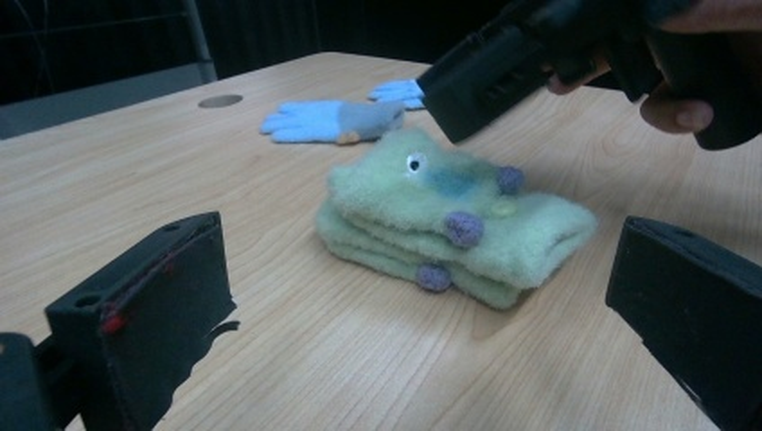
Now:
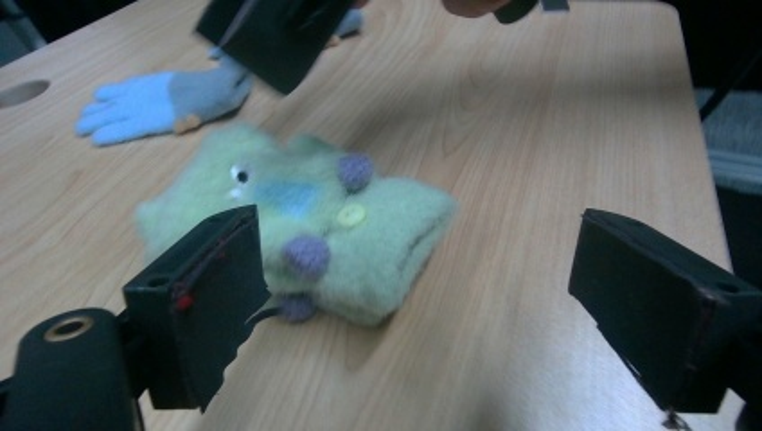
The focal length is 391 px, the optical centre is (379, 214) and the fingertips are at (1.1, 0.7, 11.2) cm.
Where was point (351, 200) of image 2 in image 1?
[504, 198]
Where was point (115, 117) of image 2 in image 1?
[293, 124]
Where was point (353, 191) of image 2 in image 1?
[506, 192]
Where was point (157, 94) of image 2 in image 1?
[328, 114]
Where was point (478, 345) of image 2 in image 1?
[602, 350]
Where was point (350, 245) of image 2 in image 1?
[502, 228]
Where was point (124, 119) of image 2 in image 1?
[300, 127]
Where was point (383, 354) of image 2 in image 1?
[508, 334]
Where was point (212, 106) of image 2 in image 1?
[373, 129]
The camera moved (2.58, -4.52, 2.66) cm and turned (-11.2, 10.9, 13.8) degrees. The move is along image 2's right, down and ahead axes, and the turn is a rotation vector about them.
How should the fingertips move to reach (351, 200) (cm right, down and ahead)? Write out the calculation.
In image 1: (504, 198)
Lens distortion: small
Without the rotation = (504, 198) rotated by (11.2, -10.9, -13.8) degrees = (413, 102)
Parallax in y = 102 - 200 = -98 px
Pixels from centre = 102 - 214 = -112 px
Depth = (focal length × move down - pixels from centre × move ahead) / parallax = (391 × (-4.52) - (-112) × 2.66) / (-98) = (-1767.32 - (-297.92)) / (-98) = -1469.4 / (-98) = 15.0 cm
Right of the camera = (x - centre x) × depth / focal length = (351 - 379) × 15.0 / 391 = -1.1 cm
Down from the camera = (y - centre y) × depth / focal length = (200 - 214) × 15.0 / 391 = -0.5 cm
Offset = (right, down, depth) - fingertips = (-1.1, -0.5, 15.0) - (1.1, 0.7, 11.2) = (-2.2, -1.2, 3.8) cm
Is that point where the fingertips would close? no
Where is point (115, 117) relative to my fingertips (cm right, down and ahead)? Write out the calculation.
In image 1: (293, 124)
Lens distortion: small
Without the rotation = (293, 124) rotated by (11.2, -10.9, -13.8) degrees = (170, 66)
Parallax in x = 170 - 115 = 55 px
Pixels from centre = 170 - 379 = -209 px
Depth = (focal length × move right - pixels from centre × move ahead) / parallax = (391 × 2.58 - (-209) × 2.66) / 55 = (1008.78 - (-555.94)) / 55 = 1564.72 / 55 = 28.4 cm
Right of the camera ≈ -19.3 cm
Down from the camera ≈ -7.2 cm
Offset = (right, down, depth) - fingertips = (-19.3, -7.2, 28.4) - (1.1, 0.7, 11.2) = (-20.4, -7.9, 17.2) cm
Is that point where the fingertips would close? no
